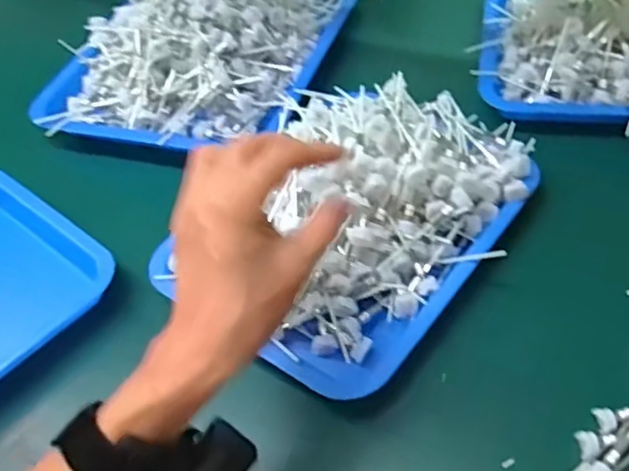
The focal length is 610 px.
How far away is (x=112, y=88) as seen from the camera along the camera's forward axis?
2.206 ft

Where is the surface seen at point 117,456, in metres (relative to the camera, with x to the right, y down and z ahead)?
(-0.088, 0.103, 0.293)

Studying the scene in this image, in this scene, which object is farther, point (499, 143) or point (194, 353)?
point (499, 143)

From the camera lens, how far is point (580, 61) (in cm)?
56.9

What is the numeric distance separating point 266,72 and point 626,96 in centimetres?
36.6

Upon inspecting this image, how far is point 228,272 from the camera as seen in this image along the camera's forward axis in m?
0.30

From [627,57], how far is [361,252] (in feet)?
1.09

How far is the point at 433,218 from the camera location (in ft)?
1.54

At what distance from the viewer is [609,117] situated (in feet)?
1.78

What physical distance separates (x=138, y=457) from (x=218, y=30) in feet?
1.57

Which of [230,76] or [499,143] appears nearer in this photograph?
[499,143]

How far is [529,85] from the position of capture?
1.943 ft

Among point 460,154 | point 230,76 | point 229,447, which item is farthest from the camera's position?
point 230,76

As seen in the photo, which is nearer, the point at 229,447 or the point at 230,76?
the point at 229,447

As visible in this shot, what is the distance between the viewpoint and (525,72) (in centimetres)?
60.7

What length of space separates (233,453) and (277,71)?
45.1cm

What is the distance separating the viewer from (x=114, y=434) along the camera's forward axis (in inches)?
11.61

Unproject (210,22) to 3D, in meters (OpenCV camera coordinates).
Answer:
(-0.098, -0.213, 0.662)

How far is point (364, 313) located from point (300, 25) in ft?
1.34

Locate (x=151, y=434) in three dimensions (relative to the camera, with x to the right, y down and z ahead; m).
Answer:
(-0.074, 0.095, 0.297)

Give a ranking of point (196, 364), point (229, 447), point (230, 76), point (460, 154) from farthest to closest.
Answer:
1. point (230, 76)
2. point (460, 154)
3. point (229, 447)
4. point (196, 364)

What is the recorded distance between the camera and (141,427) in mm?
295

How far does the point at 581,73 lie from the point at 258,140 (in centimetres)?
37.4
